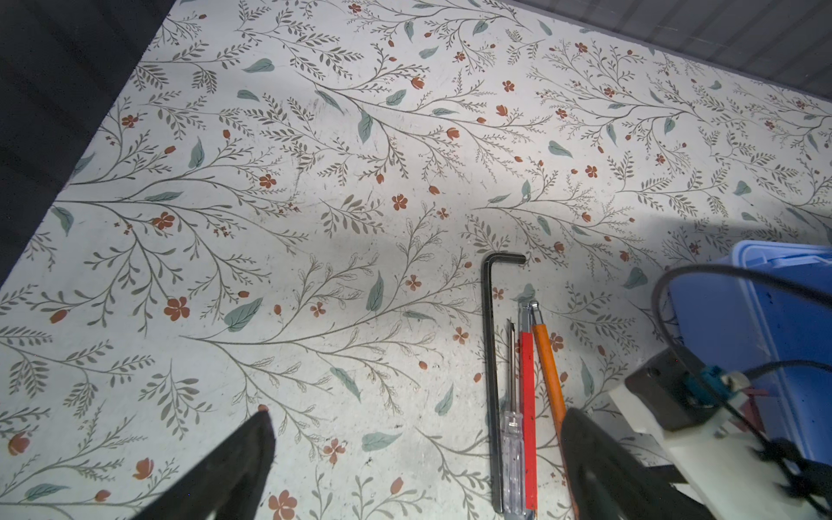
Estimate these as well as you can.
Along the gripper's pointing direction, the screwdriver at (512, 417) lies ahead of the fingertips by 10.1 centimeters.
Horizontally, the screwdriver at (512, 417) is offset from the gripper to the right.
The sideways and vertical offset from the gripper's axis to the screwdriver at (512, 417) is 8.3 centimeters right and 13.3 centimeters down.
